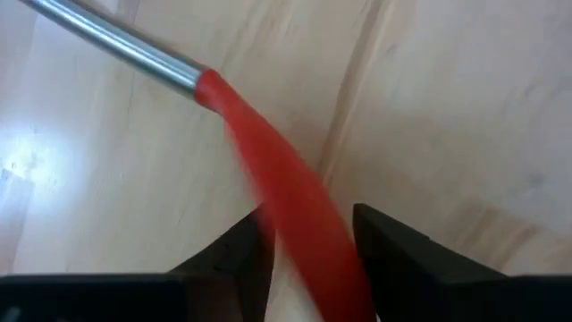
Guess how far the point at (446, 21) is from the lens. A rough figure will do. 4 inches
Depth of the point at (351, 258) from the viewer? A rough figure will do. 4 inches
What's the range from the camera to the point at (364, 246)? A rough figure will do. 4 inches
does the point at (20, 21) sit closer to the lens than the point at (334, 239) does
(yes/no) no
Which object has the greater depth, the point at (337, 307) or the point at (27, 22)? the point at (27, 22)
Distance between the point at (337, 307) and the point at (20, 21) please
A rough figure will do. 8 inches
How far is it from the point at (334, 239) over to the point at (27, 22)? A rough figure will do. 7 inches
